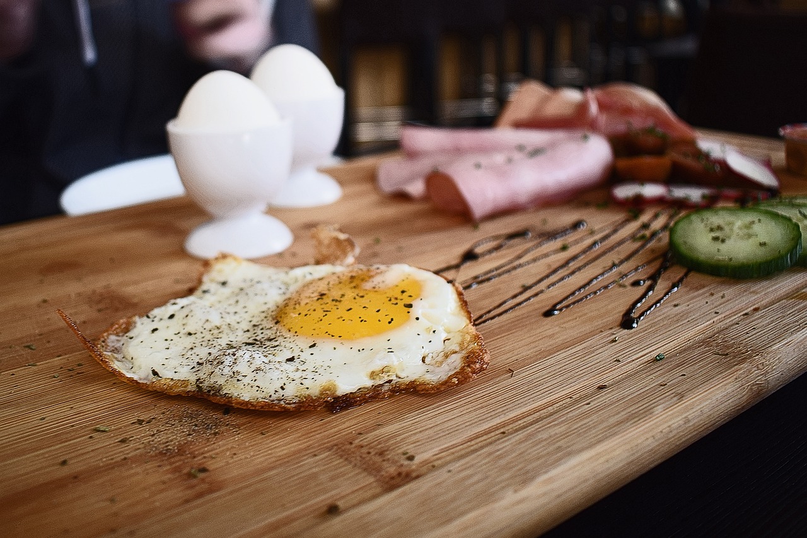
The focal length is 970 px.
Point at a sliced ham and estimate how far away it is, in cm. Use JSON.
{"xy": [519, 177], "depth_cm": 41.8}
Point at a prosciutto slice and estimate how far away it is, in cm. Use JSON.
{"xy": [593, 109], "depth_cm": 48.0}
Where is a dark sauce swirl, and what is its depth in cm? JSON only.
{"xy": [573, 265], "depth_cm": 36.9}
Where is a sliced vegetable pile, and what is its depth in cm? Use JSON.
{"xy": [685, 171], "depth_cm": 43.8}
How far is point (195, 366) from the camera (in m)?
0.298
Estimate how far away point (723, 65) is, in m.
0.662
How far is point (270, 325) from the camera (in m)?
0.315
